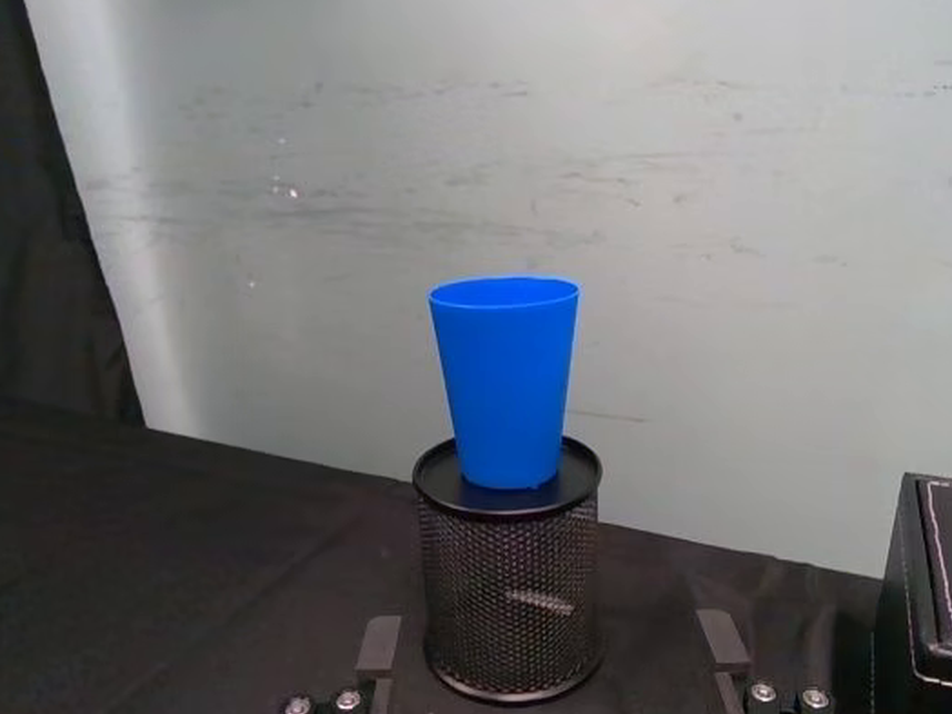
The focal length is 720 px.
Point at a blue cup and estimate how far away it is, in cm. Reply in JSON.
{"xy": [504, 327], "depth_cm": 27.1}
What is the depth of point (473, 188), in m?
0.744
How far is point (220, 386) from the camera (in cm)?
100.5
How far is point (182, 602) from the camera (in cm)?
39.3
